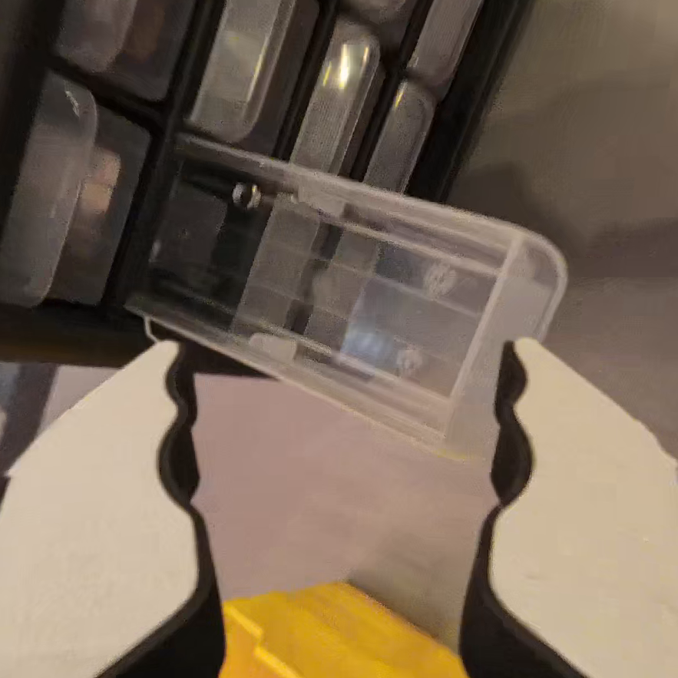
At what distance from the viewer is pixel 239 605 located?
0.240 metres

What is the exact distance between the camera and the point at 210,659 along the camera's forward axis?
0.072 meters

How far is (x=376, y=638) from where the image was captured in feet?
0.841

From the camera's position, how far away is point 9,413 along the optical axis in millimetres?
494

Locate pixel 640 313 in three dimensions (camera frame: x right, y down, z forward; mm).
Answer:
(124, -8, 254)

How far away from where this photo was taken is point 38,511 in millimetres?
81

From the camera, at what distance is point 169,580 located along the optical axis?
0.233ft

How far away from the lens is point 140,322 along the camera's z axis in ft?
0.638

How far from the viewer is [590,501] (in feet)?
0.269

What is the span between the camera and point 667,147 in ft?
0.843
